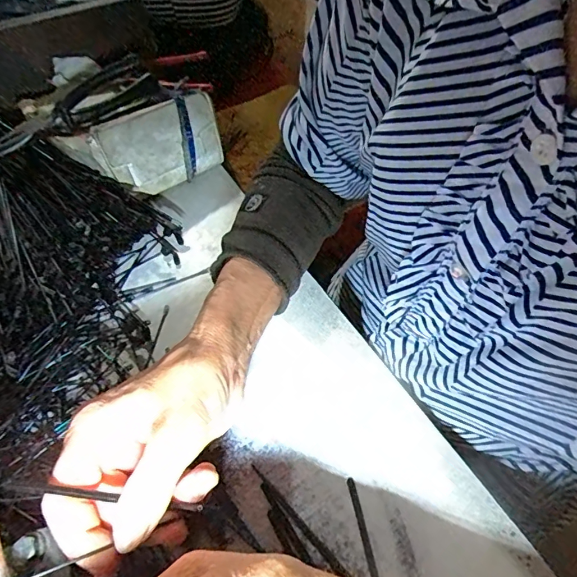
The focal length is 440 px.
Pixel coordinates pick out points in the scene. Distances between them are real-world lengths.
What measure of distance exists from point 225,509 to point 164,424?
3.29 inches

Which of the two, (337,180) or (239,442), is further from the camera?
(337,180)

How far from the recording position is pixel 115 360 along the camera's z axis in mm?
333

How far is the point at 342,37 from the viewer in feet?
0.860

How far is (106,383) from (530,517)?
1.213 ft

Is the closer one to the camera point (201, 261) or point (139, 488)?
point (139, 488)

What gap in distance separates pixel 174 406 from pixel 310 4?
1990mm

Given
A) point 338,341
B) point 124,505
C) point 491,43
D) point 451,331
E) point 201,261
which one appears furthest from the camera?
point 201,261

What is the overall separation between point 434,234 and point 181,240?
0.849 ft

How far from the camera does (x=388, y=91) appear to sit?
0.772 ft

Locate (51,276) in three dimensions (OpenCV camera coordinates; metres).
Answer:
(-0.185, -0.009, 0.356)

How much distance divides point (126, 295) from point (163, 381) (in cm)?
16.5

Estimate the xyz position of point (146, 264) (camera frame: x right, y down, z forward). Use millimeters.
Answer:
(-124, -21, 394)

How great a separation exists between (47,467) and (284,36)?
1646 millimetres

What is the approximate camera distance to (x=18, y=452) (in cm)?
28.1

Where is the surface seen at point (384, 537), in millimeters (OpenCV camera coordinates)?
(55, 142, 251)

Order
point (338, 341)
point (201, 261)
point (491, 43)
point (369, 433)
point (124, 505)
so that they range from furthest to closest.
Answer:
1. point (201, 261)
2. point (338, 341)
3. point (369, 433)
4. point (124, 505)
5. point (491, 43)

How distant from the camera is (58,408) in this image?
0.303 metres

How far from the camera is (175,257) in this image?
39.6 cm

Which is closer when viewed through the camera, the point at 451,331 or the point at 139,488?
the point at 139,488

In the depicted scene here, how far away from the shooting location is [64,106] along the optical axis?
1.458ft

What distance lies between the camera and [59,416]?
0.987 ft

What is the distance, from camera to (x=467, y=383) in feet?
0.815
